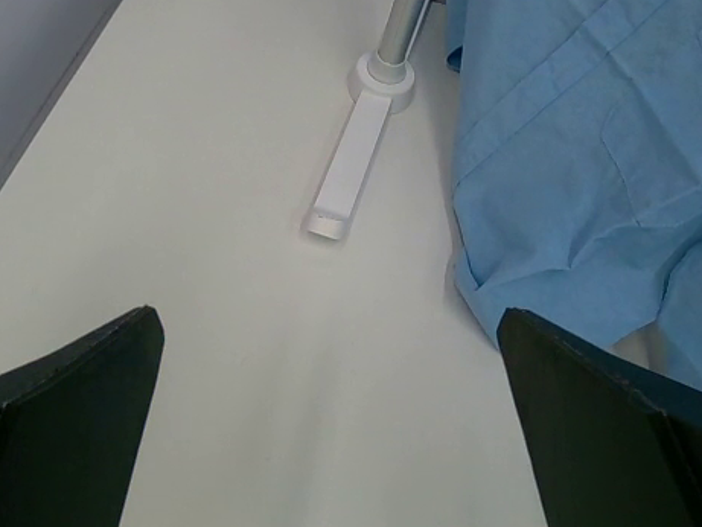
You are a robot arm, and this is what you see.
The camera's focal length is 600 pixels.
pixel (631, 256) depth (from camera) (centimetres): 38.9
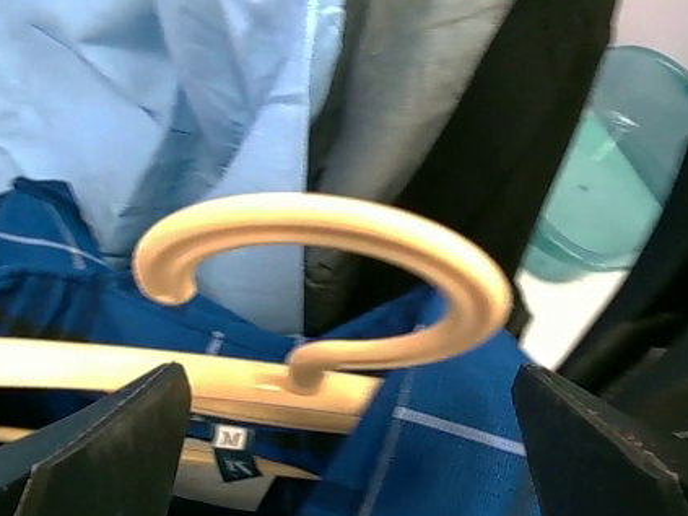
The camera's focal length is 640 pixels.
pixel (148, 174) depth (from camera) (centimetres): 33.4
